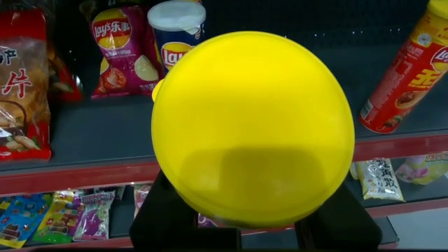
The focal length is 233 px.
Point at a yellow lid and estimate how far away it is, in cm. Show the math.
Pixel: (252, 126)
Edge pixels: (180, 59), (323, 202)
Size in the image = √((323 − 180)² + (202 − 59)²) = 202 px
Real size ≈ 6.3 cm
Depth = focal length × real size ÷ size in the image = 233 × 6.3 ÷ 202 = 7.3 cm
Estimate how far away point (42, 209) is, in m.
0.73
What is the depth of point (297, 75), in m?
0.07
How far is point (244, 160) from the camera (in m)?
0.07
